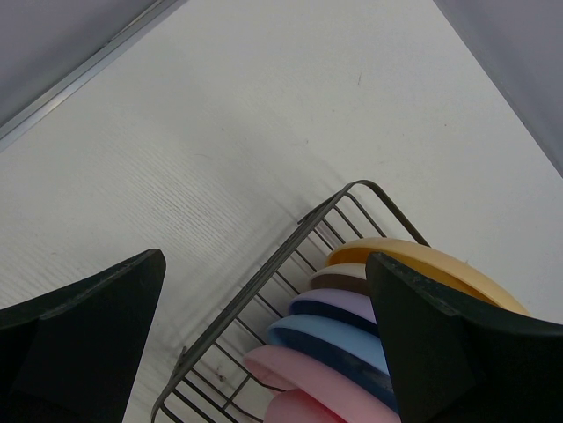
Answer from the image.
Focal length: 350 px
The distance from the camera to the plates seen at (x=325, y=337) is 22.7 cm.
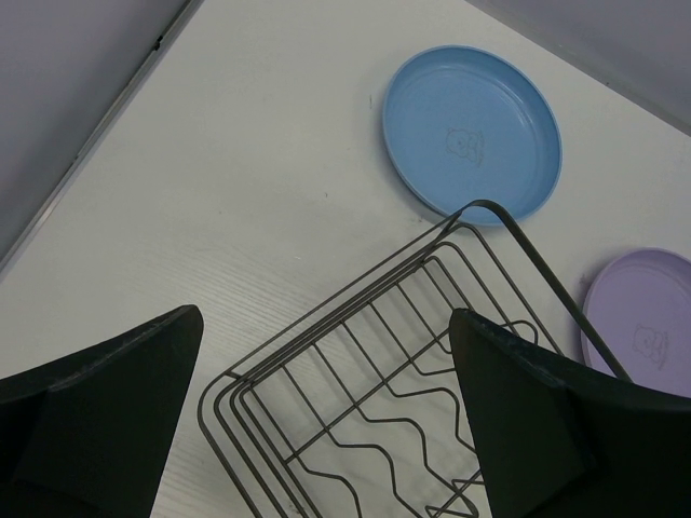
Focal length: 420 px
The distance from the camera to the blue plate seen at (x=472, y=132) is 44.8 cm.
